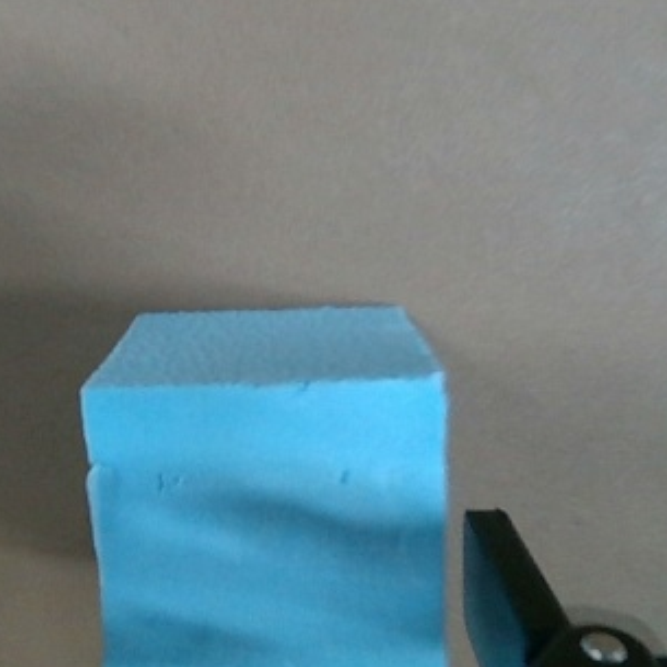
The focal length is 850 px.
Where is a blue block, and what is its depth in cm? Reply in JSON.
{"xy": [270, 442], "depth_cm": 12.6}
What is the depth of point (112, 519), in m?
0.126
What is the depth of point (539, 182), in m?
0.180
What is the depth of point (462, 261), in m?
0.182
